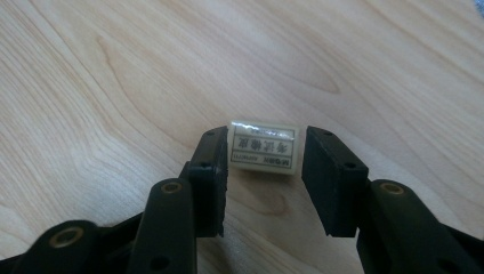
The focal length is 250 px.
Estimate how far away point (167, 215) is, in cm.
6.0
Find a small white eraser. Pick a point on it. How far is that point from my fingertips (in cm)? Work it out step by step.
Where the fingertips would meet: at (261, 151), depth ≈ 11.2 cm
Small white eraser: at (263, 143), depth ≈ 11.2 cm
Forward = object depth - fingertip depth = 11.2 - 11.2 = 0.0 cm
Right of the fingertips ≈ 0.1 cm
Down from the fingertips ≈ -0.4 cm
Distance = sqrt(forward^2 + right^2 + down^2) = sqrt(0.0^2 + 0.1^2 + (-0.4)^2) = 0.4 cm
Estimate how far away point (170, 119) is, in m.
0.130
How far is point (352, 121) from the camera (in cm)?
12.4
